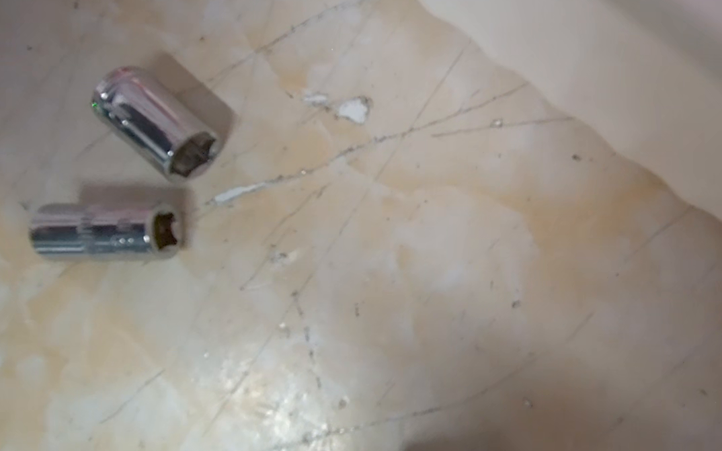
Depth check: is the point at 396,155 in front of the point at 7,87 from the camera's point of view?
a) No
b) Yes
Answer: b
Looking at this photo, what's the depth of the point at 474,137?
a) 0.05m
b) 0.10m
c) 0.03m
Answer: b
How far into the scene is the point at 136,6, counting from the camera?
a) 0.18m
b) 0.12m
Answer: b
From where this photo was taken, how far away is the point at 639,402?
a) 0.17m
b) 0.09m
c) 0.05m
d) 0.02m
Answer: b
How far off is the point at 136,6 from the point at 307,399?
a) 0.09m
b) 0.19m
Answer: a
What's the camera's distance to the point at 307,399?
a) 0.11m
b) 0.06m
Answer: a
